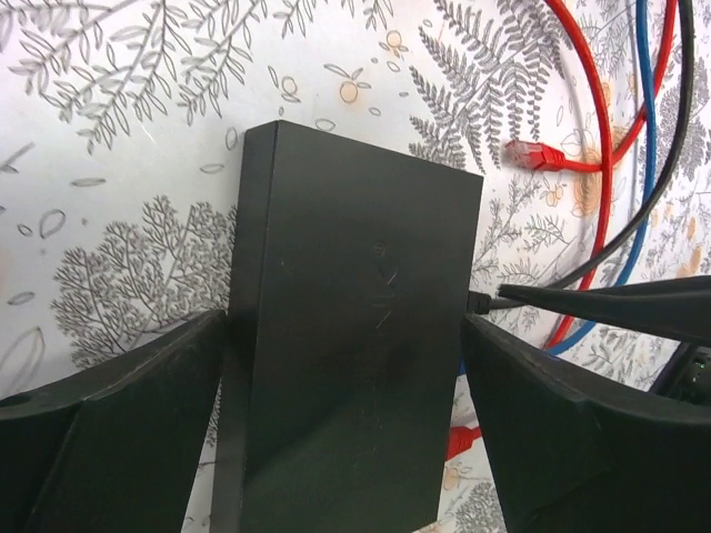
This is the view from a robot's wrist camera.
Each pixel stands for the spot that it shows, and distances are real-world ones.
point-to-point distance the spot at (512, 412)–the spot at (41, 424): 3.7 inches
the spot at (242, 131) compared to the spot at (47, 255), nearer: The spot at (47, 255)
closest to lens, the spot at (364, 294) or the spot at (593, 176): The spot at (364, 294)
